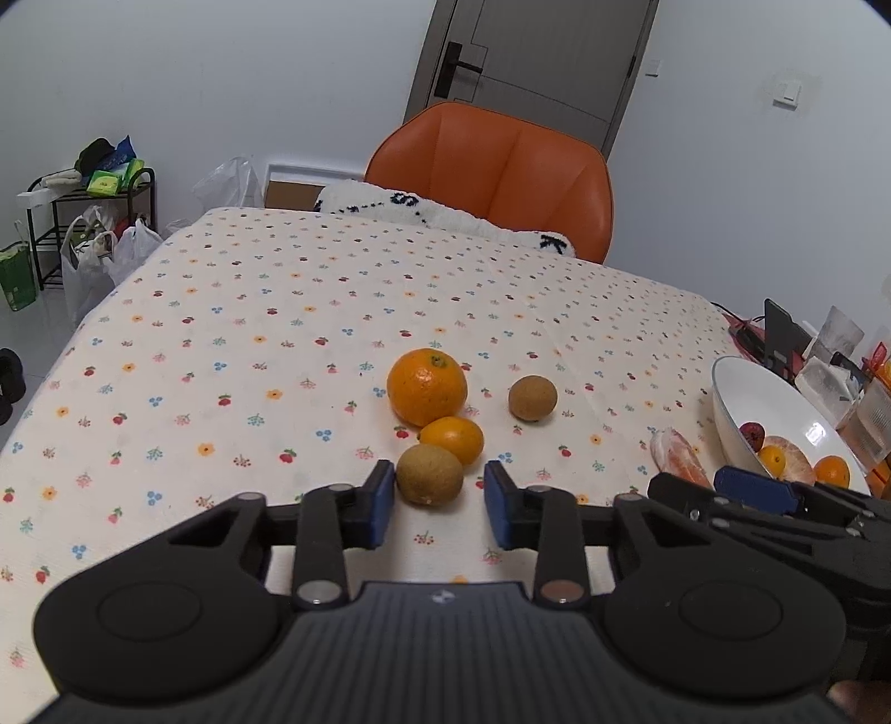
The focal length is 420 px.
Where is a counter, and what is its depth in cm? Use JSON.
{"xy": [234, 311], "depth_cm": 24.2}
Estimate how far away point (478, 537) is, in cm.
16.2
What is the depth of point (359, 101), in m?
1.298
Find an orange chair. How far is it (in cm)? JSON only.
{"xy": [496, 172], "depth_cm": 75.0}
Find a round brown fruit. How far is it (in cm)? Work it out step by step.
Pixel: (532, 397)
Edges: (533, 375), (533, 422)
Apparent span = 422 - 375 = 47 px
Actual span ≈ 2.6 cm
Distance from the camera = focal length · actual span / apparent span = 420 · 2.6 / 47 = 23.2 cm
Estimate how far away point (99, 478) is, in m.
0.127
